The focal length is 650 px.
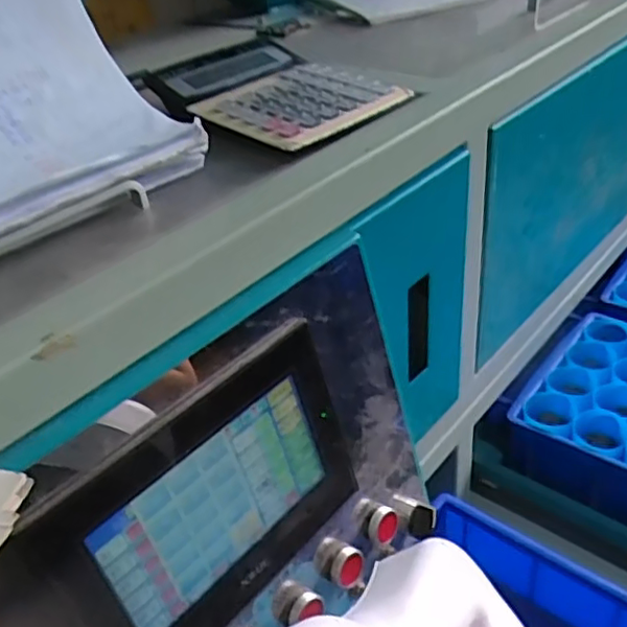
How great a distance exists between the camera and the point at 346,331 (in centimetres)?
45.1

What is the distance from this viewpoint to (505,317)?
733mm

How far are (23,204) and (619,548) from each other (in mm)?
767

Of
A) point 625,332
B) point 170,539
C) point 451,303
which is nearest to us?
point 170,539

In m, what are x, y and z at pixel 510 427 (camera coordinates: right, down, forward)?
(0.249, 0.145, 0.818)

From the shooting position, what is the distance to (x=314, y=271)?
41.7cm

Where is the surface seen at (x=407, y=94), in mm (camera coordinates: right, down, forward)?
(76, -178, 524)

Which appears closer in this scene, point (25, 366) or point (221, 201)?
point (25, 366)

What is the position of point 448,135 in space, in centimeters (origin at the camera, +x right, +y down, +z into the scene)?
(11.3, -14.9, 54.0)

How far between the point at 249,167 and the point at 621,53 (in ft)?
1.794

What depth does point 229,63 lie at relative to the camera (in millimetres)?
574

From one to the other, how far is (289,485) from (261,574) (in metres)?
0.057

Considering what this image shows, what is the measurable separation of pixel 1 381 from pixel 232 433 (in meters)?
0.134

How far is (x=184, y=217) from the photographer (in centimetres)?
42.3

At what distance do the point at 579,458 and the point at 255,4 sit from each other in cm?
69.3

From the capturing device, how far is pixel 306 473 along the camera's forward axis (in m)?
0.431

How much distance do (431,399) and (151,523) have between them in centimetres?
36.7

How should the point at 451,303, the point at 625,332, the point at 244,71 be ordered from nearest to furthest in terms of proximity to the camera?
1. the point at 244,71
2. the point at 451,303
3. the point at 625,332

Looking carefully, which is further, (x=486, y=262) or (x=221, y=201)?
(x=486, y=262)

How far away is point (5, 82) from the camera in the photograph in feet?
1.380

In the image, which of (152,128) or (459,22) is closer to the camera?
(152,128)

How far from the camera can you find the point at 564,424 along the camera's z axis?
78.1cm

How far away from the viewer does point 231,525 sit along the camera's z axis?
15.42 inches
